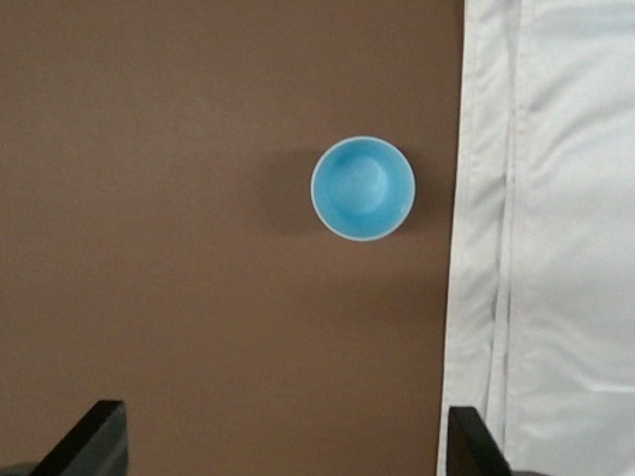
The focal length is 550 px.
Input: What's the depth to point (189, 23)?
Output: approximately 47.3 centimetres
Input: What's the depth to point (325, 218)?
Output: approximately 44.4 centimetres
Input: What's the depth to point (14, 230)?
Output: approximately 50.1 centimetres
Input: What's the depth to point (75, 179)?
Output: approximately 49.3 centimetres
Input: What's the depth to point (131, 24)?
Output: approximately 47.4 centimetres
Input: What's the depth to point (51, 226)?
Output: approximately 49.9 centimetres
